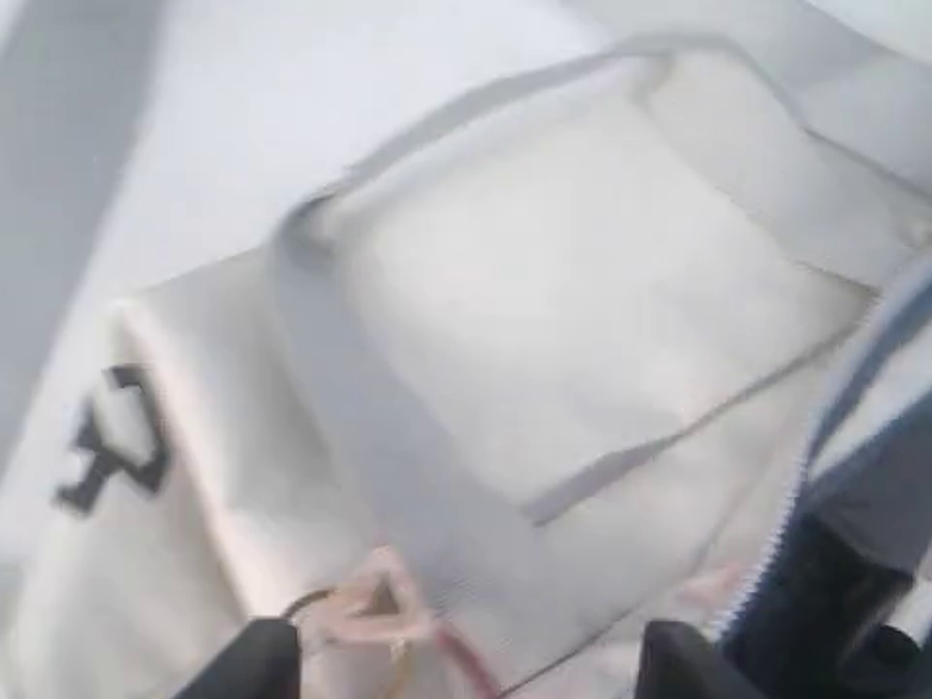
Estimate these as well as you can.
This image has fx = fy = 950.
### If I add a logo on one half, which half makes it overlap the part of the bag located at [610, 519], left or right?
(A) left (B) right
B

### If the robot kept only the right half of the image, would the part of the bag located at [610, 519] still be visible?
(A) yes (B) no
A

